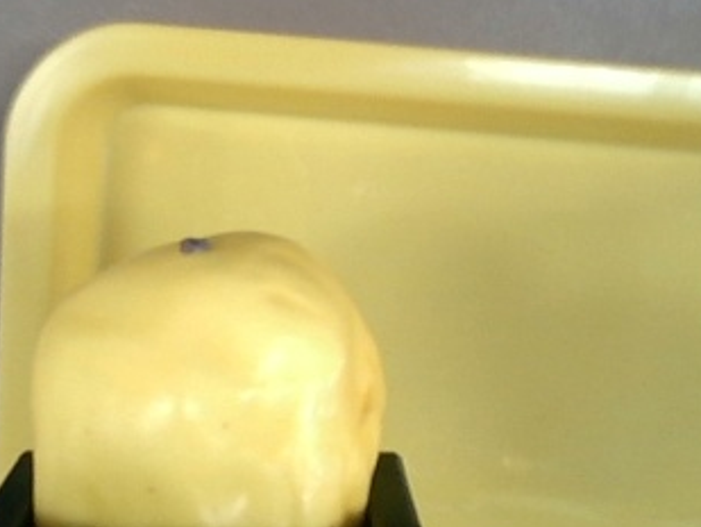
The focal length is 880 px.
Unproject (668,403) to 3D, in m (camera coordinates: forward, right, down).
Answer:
(0.305, 0.104, 0.045)

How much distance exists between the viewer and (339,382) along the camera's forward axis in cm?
13.2

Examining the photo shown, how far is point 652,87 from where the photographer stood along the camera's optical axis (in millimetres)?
260

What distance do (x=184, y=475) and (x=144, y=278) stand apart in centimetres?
3.1

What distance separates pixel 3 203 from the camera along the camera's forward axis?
0.26 m

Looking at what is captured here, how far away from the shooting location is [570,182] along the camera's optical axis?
0.946ft

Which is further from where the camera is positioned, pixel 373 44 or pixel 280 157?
pixel 280 157

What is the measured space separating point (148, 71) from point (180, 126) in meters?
0.02

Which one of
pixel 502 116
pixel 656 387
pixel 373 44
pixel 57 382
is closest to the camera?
pixel 57 382

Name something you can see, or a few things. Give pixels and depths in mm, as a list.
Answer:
- oblong yellow-tan potato (203,430): 123 mm

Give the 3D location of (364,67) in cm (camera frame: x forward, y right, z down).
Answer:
(25.6, 0.4, -5.8)

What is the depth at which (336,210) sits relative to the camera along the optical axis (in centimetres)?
28.9

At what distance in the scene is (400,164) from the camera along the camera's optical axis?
0.29m

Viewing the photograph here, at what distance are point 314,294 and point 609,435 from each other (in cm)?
19.9

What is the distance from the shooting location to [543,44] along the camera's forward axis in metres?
0.28

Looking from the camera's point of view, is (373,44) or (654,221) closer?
(373,44)

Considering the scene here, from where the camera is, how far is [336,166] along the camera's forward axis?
0.29 m

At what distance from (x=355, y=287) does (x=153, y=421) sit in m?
0.18
